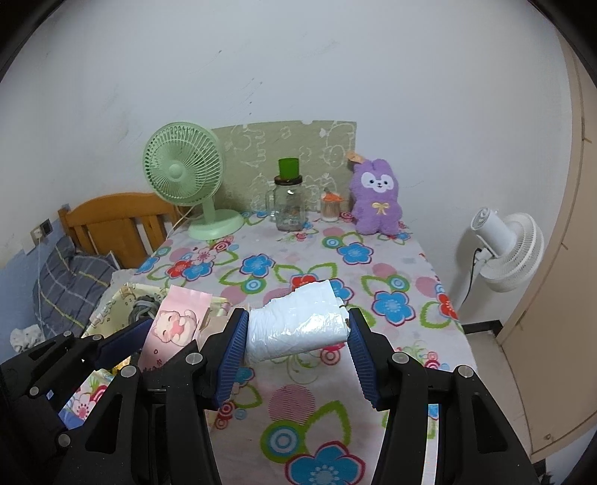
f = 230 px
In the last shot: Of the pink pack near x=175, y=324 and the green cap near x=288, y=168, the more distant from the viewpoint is the green cap.
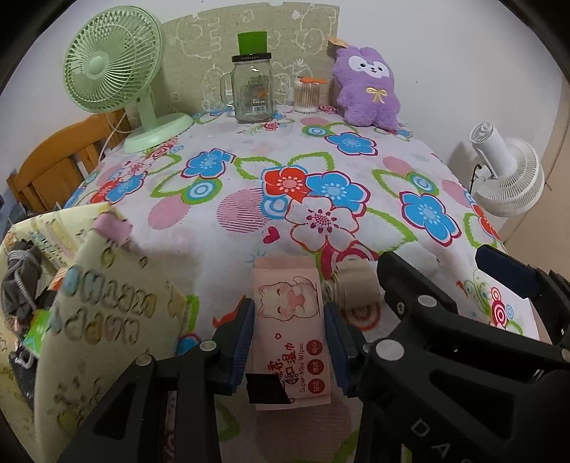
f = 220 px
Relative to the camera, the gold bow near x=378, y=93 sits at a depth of 31.7 centimetres.
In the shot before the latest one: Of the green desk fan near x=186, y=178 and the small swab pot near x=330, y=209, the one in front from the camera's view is the green desk fan.
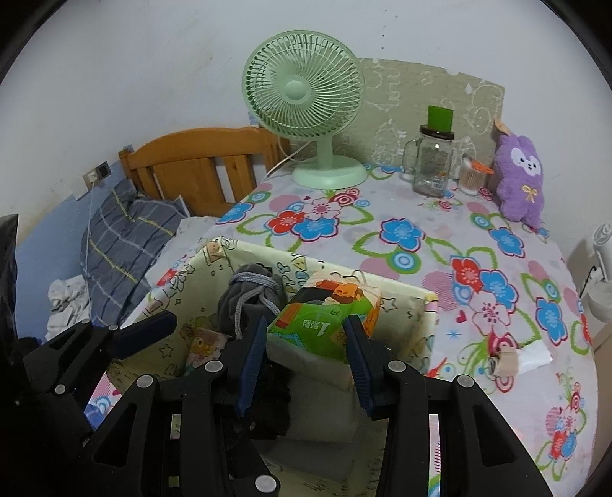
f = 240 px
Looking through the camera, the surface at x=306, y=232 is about 36.8 centimetres away.
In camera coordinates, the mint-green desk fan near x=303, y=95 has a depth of 30.9 centimetres.
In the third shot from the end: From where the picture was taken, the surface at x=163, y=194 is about 50.2 centimetres away.
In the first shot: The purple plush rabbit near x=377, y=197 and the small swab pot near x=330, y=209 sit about 13.6 centimetres from each other.
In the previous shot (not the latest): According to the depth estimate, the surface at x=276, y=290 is 12.6 centimetres from the camera.
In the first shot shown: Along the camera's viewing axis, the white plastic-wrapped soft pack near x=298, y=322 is 11.0 centimetres out.
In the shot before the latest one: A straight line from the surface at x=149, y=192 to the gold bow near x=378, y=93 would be 42.9 centimetres long.
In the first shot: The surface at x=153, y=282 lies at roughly 45.2 centimetres from the camera.
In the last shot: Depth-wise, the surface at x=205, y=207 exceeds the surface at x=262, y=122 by 49.7 centimetres.
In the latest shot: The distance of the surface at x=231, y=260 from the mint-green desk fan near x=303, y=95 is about 28.8 centimetres.
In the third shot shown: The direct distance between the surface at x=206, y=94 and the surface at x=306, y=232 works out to 61.6 centimetres.
